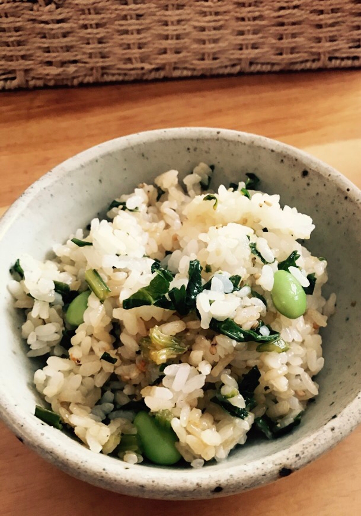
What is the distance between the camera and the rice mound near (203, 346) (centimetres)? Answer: 20.5
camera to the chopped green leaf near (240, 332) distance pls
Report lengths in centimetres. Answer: 20.4
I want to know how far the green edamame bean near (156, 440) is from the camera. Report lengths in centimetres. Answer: 19.9
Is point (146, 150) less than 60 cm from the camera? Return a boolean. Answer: true
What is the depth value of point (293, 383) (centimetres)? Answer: 20.9
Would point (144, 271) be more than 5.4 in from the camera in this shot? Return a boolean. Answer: true
